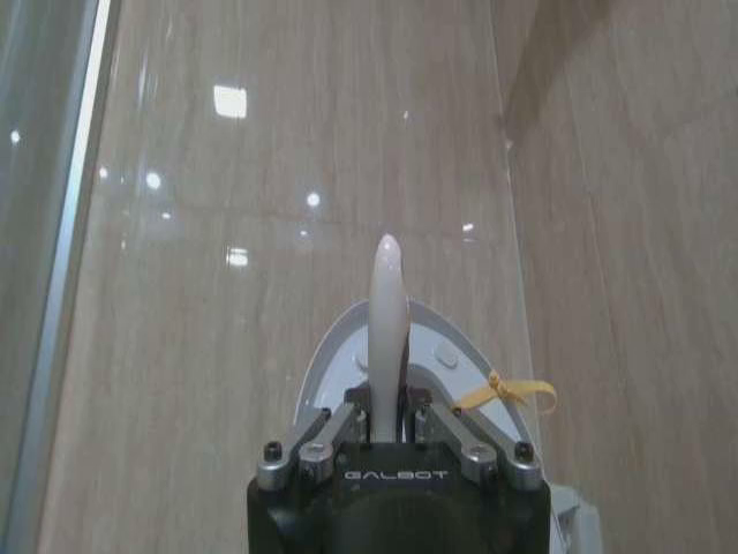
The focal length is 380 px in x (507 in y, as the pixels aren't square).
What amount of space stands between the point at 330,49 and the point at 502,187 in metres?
0.611

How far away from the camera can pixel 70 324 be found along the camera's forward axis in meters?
0.739

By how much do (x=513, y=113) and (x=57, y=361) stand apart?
1273 mm

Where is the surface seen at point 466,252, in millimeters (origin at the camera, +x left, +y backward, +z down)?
(-269, -1067, -64)

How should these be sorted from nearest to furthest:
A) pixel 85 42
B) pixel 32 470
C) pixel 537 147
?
pixel 32 470 < pixel 85 42 < pixel 537 147

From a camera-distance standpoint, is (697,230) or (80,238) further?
(80,238)

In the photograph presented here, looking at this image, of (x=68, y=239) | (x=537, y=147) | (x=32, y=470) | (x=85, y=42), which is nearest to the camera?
(x=32, y=470)

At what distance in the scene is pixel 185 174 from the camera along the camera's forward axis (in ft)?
2.884

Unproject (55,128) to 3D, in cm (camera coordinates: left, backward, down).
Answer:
(64.5, -77.0, -23.6)

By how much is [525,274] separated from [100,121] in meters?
1.128

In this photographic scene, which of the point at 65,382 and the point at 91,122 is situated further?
the point at 91,122

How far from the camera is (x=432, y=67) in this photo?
1230mm

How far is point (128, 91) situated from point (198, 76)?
0.528 feet

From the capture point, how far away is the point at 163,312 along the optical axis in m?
0.795

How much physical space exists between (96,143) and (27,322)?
32.7cm

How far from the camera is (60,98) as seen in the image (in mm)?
792

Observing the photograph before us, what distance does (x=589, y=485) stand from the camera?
88.0 centimetres

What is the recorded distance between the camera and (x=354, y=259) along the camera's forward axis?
37.91 inches

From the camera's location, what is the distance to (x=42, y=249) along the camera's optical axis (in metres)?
0.700

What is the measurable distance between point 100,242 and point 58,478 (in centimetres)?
34.6

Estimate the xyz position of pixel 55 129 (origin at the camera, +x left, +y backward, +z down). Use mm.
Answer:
(645, -769, -234)

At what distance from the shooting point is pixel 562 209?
1.000 m

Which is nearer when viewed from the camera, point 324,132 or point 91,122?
point 91,122
